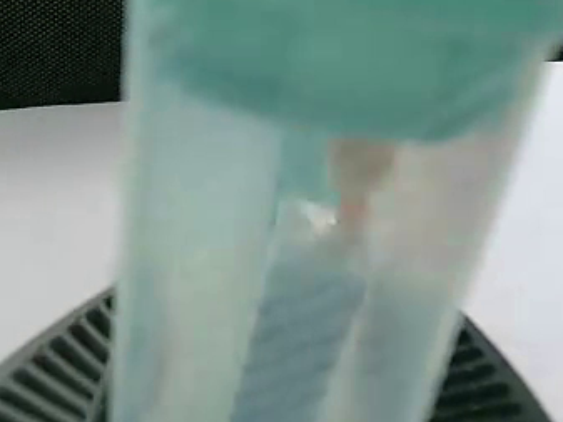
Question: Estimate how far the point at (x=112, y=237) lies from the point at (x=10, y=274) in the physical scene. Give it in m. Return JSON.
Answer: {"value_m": 0.05}

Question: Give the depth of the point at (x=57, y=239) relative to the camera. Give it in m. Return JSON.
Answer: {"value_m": 0.35}

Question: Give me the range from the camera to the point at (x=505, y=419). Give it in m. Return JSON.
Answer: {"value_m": 0.12}

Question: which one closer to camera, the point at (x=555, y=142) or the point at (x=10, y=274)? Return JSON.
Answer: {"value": "point at (x=10, y=274)"}

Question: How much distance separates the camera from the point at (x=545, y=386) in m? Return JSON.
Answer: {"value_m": 0.29}

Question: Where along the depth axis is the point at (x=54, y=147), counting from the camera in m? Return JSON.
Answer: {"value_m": 0.41}

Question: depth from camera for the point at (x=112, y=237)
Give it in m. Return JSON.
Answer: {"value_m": 0.35}

